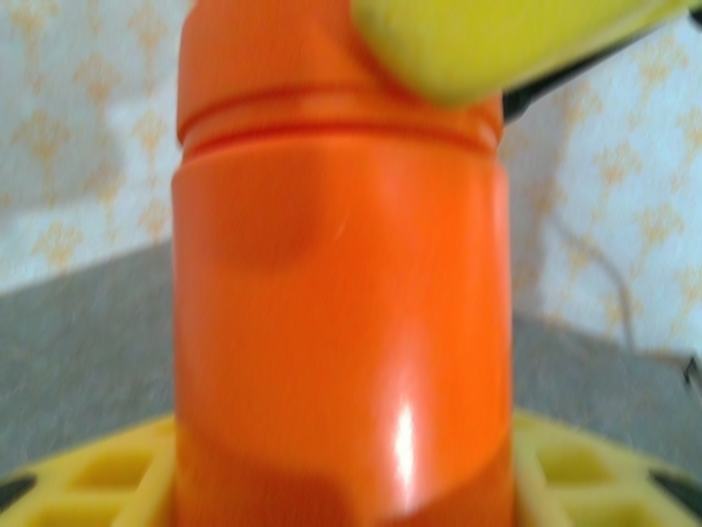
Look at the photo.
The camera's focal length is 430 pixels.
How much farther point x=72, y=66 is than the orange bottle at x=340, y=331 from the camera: 41.8cm.
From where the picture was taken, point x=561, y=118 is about 56.5cm away.
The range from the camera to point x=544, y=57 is 3.9cm.
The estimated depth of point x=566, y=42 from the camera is 3.8cm.
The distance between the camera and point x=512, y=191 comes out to 61.8cm.
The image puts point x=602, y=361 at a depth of 52.4cm.
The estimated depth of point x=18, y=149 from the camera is 44.3cm.
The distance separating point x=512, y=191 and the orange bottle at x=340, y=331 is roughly 62.8cm.
